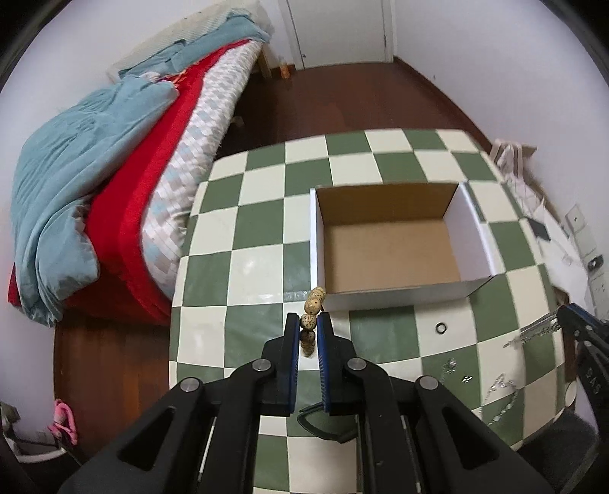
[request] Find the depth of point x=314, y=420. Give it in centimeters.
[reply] 20.6 centimeters
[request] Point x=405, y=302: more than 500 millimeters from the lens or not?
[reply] no
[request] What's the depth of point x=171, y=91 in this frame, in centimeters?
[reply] 56.5 centimeters
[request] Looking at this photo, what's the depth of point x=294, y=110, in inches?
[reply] 49.3 inches
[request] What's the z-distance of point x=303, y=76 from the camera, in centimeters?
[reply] 153.9 centimeters
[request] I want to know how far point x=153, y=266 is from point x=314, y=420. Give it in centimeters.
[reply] 35.3 centimeters
